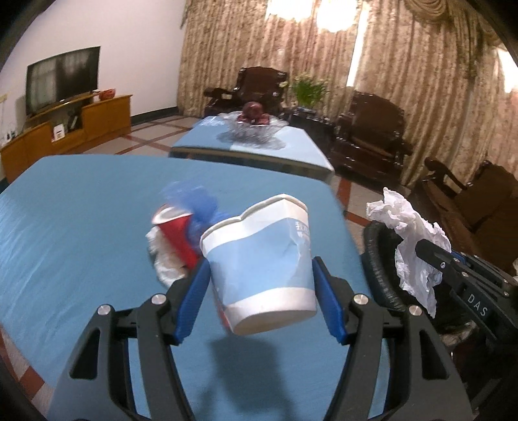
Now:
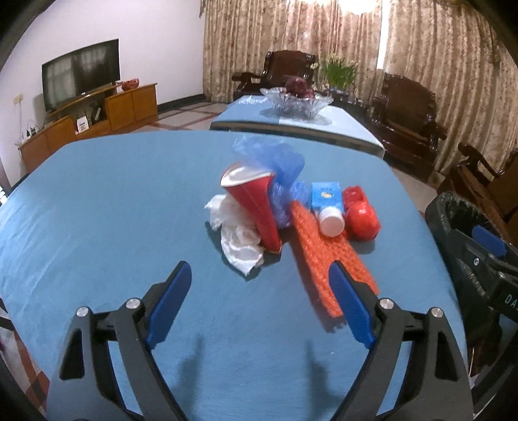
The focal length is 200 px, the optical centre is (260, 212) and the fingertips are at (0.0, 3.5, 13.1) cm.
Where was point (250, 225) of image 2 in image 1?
[174, 252]
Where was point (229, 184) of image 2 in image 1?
[157, 221]
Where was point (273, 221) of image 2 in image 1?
[191, 250]
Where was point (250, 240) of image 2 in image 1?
[174, 264]
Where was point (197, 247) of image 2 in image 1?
[141, 265]
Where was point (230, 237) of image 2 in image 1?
[161, 261]
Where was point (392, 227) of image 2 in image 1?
[320, 246]
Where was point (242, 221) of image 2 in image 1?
[169, 250]
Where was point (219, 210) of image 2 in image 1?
[155, 240]
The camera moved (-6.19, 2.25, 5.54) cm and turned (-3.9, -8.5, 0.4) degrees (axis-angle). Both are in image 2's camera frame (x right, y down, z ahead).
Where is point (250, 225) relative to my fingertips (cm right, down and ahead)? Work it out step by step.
Same point in image 1: (174, 252)
Lens distortion: too large to triangulate
Depth ≈ 19.0 cm
Right of the camera = (x − centre x) × depth ÷ focal length = (250 − 260) × 19.0 ÷ 200 = -0.9 cm
Down from the camera = (y − centre y) × depth ÷ focal length = (225 − 212) × 19.0 ÷ 200 = 1.2 cm
From the fingertips = (right, down, depth) − fingertips = (-0.9, 1.2, 19.0) − (0.0, 3.5, 13.1) = (-0.9, -2.3, 5.9) cm
Would closing now pinch that exact spot? no
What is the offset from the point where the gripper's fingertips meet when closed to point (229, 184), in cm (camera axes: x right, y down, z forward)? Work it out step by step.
Same point in image 1: (157, 221)
Lens distortion: too large to triangulate
Depth ≈ 18.4 cm
Right of the camera = (x − centre x) × depth ÷ focal length = (229 − 260) × 18.4 ÷ 200 = -2.9 cm
Down from the camera = (y − centre y) × depth ÷ focal length = (184 − 212) × 18.4 ÷ 200 = -2.6 cm
From the fingertips = (right, down, depth) − fingertips = (-2.9, -2.6, 18.4) − (0.0, 3.5, 13.1) = (-2.9, -6.1, 5.3) cm
Would closing now pinch that exact spot? no
